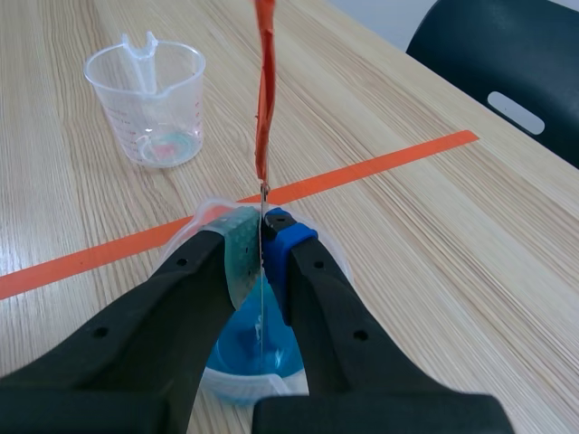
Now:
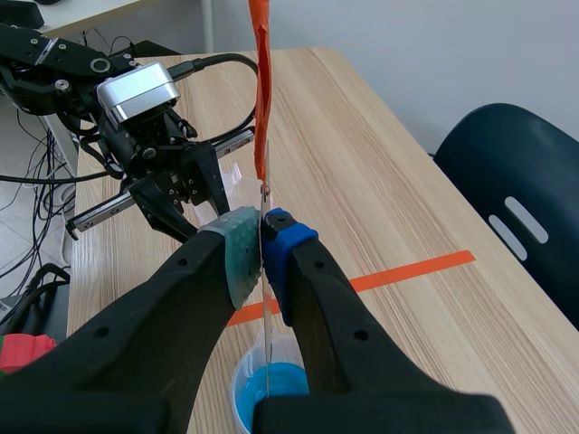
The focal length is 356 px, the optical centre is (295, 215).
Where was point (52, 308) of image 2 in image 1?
out of view
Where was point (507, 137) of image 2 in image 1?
[484, 22]
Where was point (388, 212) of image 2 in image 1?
[363, 102]
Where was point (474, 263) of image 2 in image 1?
[479, 142]
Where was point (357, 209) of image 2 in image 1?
[325, 101]
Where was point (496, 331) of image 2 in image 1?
[526, 208]
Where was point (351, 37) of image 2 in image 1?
out of view
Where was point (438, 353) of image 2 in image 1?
[462, 241]
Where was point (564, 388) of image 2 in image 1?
out of view
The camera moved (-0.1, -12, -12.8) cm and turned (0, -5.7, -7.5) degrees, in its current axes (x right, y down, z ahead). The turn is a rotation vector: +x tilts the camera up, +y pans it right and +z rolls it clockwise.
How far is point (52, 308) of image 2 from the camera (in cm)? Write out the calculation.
Match in image 1: out of view, so can't triangulate
Depth ≈ 46.8 cm
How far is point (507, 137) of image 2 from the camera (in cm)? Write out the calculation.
Match in image 1: (484, 22)
Lens distortion: small
Without the rotation = (484, 22) rotated by (0, 5.7, 7.5) degrees = (558, 40)
Shift in y = 40 - 137 = -97 px
Pixels from centre = 40 - 215 = -175 px
Depth = (focal length * move down - pixels from centre * move ahead) / shift = (356 * (-12) - (-175) * (-12.8)) / (-97) = (-4272 - 2240) / (-97) = -6512 / (-97) = 67.1 cm
